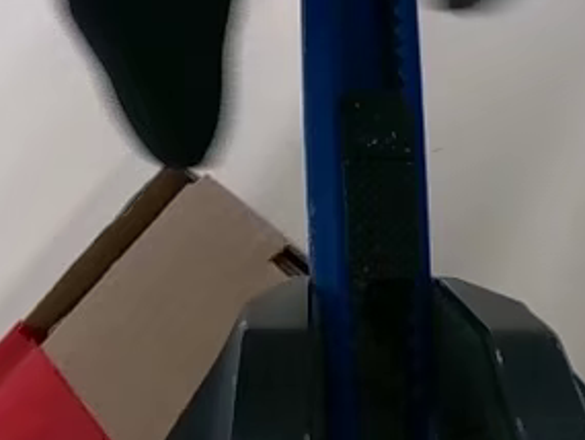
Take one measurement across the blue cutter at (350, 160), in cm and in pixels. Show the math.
Real size ≈ 1.4 cm
Edge pixels: (307, 162), (424, 157)
Size in the image = √((424 − 307)² + (162 − 157)²) = 117 px
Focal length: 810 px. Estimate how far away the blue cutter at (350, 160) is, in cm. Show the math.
Distance = focal length × real size / size in the image = 810 × 1.4 / 117 = 9.7 cm
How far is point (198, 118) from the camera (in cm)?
9.9
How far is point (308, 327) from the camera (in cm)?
8.2
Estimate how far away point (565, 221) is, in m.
0.199
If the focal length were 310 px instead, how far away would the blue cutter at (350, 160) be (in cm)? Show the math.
Distance = focal length × real size / size in the image = 310 × 1.4 / 117 = 3.7 cm
